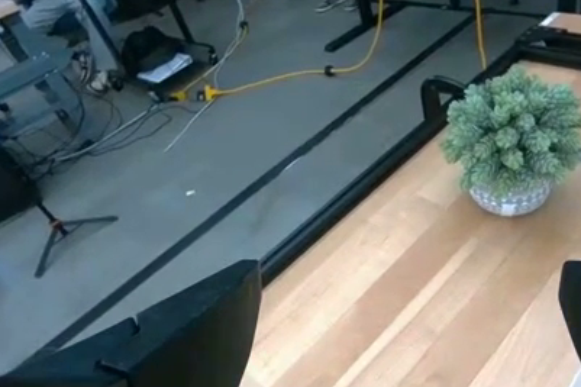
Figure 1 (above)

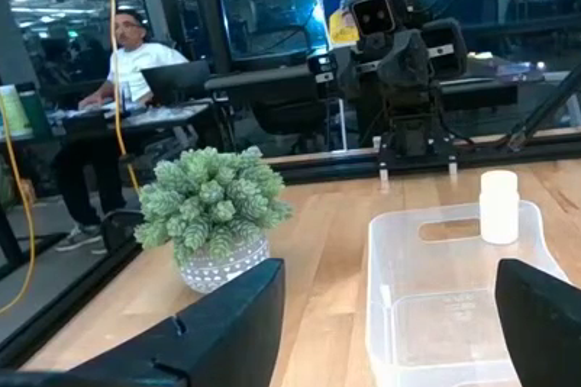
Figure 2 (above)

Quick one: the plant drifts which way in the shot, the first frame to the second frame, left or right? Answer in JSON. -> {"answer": "left"}
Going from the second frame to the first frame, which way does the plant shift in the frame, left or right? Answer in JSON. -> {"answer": "right"}
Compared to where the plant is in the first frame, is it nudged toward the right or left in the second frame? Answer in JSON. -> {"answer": "left"}
